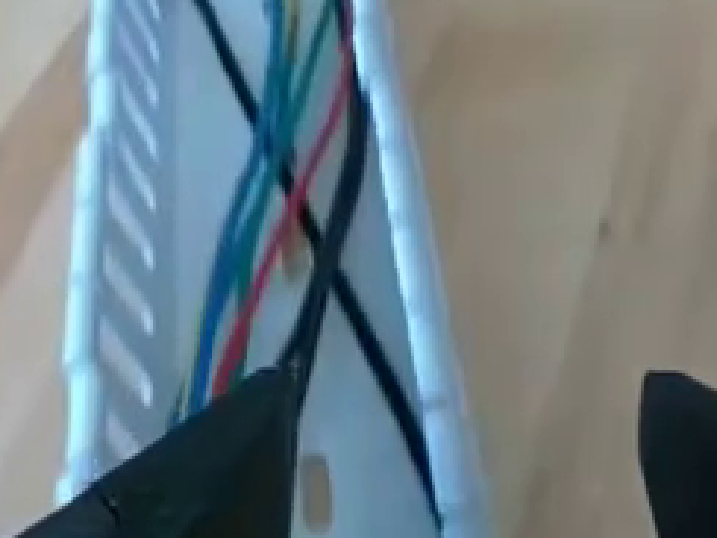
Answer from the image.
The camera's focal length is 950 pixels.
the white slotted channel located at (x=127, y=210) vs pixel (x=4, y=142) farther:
Pixel (x=4, y=142).
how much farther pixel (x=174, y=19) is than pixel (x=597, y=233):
51 millimetres.
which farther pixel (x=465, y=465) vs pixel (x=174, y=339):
Pixel (x=174, y=339).
